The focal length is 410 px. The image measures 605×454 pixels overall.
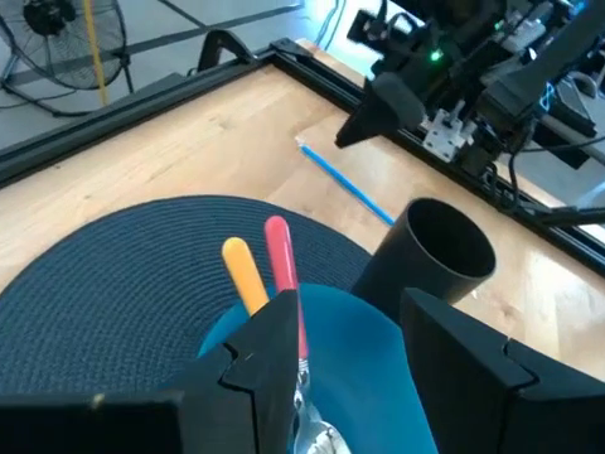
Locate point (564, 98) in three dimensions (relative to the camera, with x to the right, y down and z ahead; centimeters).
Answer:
(57.0, -27.9, 87.4)

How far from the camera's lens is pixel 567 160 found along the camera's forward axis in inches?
34.83

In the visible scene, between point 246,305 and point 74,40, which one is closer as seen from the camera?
point 246,305

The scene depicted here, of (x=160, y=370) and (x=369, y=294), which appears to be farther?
(x=369, y=294)

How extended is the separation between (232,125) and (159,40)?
2.169 meters

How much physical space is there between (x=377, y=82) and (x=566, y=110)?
2.317 ft

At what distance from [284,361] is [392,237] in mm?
231

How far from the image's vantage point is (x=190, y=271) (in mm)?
344

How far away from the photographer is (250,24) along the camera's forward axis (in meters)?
2.990

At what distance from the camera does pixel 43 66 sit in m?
1.633

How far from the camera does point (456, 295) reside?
0.283 meters

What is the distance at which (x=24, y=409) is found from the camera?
0.036 metres

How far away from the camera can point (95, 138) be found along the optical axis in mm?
402

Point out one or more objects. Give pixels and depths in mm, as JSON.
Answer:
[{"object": "orange-handled utensil", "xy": [241, 276], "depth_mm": 252}]

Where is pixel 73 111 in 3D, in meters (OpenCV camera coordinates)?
(-0.934, -0.471, 1.679)

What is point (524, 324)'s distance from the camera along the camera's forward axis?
18.53 inches

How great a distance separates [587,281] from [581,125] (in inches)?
16.83

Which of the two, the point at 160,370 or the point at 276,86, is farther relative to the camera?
the point at 276,86
